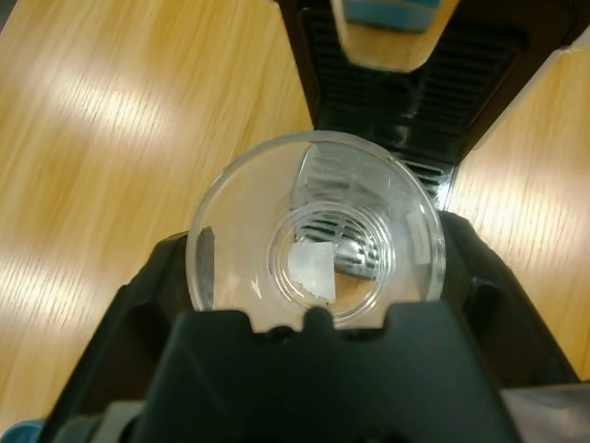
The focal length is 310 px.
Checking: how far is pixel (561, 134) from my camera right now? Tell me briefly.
Its depth is about 18.3 centimeters.

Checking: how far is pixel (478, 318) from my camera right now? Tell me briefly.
Its depth is about 7.8 centimeters.

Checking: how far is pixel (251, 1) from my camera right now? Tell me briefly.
Its depth is about 24.6 centimeters.

